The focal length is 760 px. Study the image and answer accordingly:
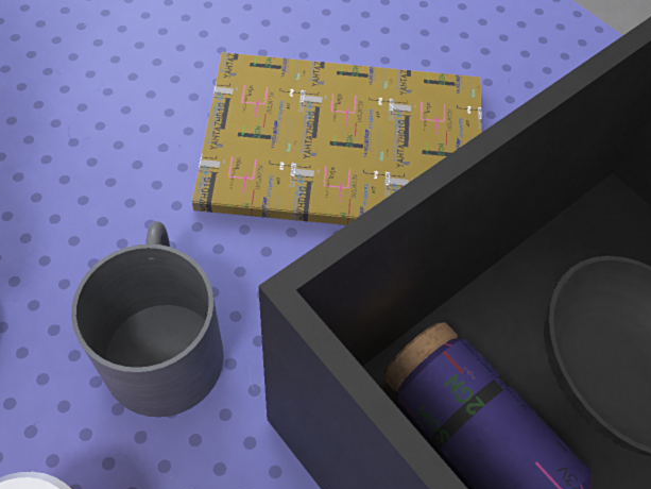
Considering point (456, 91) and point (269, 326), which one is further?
point (456, 91)

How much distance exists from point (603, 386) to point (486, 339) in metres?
0.130

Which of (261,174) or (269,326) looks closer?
(269,326)

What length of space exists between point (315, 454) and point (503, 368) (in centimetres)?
17.7

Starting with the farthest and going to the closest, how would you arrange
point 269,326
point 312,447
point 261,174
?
point 261,174
point 312,447
point 269,326

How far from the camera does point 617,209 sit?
2.124 feet

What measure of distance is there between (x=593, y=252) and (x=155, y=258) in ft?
1.156

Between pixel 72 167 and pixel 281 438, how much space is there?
0.293 meters

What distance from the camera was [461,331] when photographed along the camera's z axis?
23.07 inches

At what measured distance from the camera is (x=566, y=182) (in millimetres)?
572

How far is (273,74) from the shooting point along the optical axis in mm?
688

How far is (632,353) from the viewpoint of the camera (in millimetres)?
482

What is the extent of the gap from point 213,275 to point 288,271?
9.92 inches

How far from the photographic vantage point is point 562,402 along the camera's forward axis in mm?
562

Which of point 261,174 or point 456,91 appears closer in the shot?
point 261,174

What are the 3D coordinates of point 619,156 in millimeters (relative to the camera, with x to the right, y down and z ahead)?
(245, -73, 636)

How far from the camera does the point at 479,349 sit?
57.9 centimetres

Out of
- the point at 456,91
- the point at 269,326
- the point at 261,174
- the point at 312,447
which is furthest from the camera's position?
the point at 456,91

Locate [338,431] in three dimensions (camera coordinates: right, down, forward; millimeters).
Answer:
(7, 95, 389)

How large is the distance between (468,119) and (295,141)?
0.155m

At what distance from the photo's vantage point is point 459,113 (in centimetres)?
67.7

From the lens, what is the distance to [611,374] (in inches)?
18.43

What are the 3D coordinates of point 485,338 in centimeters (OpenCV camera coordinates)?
(12.3, 7.2, 58.4)
